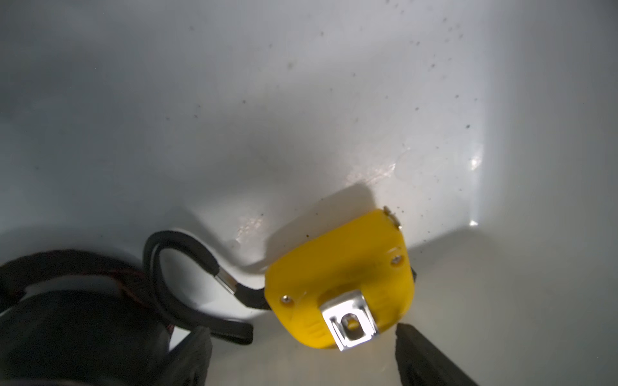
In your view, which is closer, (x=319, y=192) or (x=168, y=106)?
(x=168, y=106)

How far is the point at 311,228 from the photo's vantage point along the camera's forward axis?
3.61 inches

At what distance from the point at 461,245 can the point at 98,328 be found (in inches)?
6.10

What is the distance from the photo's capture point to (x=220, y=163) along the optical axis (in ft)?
0.238

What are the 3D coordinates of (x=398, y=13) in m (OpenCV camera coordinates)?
(0.027, -0.050, 0.059)

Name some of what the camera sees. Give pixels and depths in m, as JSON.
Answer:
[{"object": "storage box", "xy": [334, 83], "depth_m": 0.066}, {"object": "yellow tape measure", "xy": [341, 277], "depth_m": 0.080}]

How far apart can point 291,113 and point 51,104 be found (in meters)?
0.065

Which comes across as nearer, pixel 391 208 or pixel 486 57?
pixel 486 57

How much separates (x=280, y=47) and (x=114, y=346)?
4.20 inches

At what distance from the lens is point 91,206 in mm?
73

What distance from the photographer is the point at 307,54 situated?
0.200 ft

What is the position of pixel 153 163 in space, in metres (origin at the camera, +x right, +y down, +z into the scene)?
(-0.048, -0.013, 0.069)

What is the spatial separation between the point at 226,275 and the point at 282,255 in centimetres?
2.6

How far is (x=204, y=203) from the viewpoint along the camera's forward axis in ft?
0.258

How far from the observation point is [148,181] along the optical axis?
0.072 m

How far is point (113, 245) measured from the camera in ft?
0.268

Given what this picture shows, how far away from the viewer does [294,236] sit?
9.2 cm
